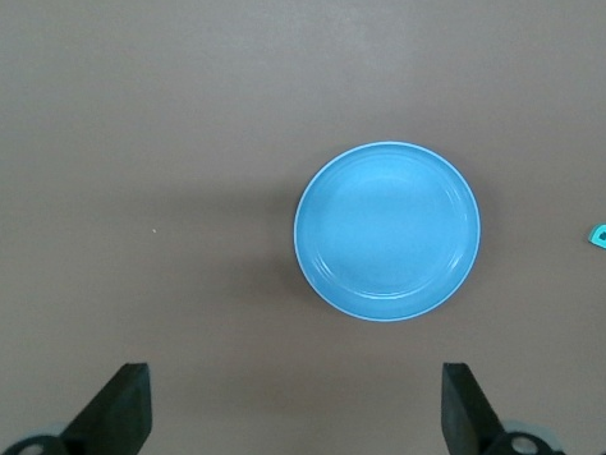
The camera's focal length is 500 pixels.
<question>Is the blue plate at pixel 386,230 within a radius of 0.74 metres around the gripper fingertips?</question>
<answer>Yes</answer>
